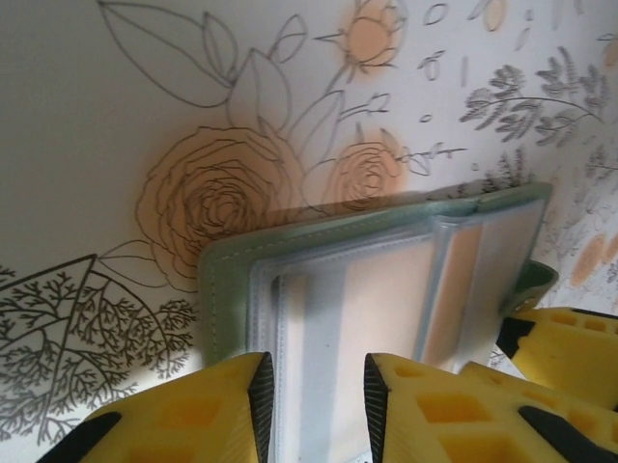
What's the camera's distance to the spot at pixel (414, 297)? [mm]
~129 millimeters.
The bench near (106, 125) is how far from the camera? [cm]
~6.8 centimeters.
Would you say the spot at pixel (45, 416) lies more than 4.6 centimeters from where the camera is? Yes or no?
Yes.
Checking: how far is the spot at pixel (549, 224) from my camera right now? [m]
~0.191 meters.
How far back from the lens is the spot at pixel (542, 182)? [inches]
~6.7 inches.
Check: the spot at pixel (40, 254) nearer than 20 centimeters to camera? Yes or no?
Yes.
